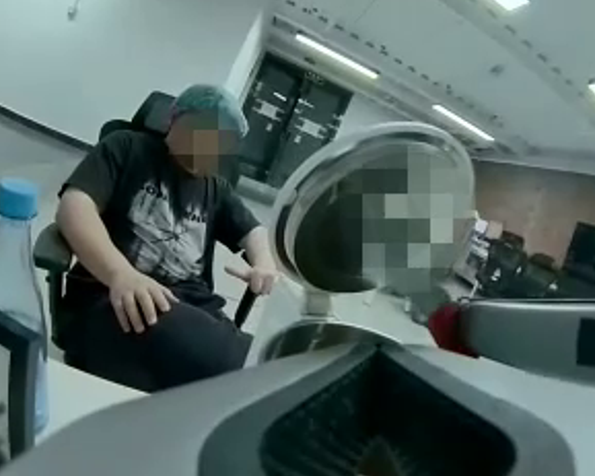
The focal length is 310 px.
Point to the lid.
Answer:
[383,213]

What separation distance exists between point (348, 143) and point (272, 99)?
5196 mm

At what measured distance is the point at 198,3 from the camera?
2733 mm

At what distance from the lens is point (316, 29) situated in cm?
357.4

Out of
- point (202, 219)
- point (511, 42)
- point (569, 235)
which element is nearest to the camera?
point (202, 219)

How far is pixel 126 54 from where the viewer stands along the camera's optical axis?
9.217 ft

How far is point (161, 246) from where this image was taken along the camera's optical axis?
87.8 centimetres

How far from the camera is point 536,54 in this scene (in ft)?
6.620

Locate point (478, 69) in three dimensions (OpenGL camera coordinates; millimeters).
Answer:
(2054, 1975, -2871)

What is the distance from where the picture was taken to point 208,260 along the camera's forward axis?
0.993m

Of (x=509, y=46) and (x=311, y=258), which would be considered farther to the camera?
(x=509, y=46)

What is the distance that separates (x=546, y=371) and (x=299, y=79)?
521.1 centimetres

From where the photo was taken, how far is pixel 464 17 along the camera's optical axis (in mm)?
1872

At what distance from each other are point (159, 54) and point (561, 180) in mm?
5641

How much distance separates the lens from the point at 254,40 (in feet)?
11.141

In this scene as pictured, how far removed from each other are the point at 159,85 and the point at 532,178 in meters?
5.490

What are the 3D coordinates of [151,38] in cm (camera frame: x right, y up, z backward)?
(-159.6, 195.7, -278.7)

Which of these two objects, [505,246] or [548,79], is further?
[505,246]
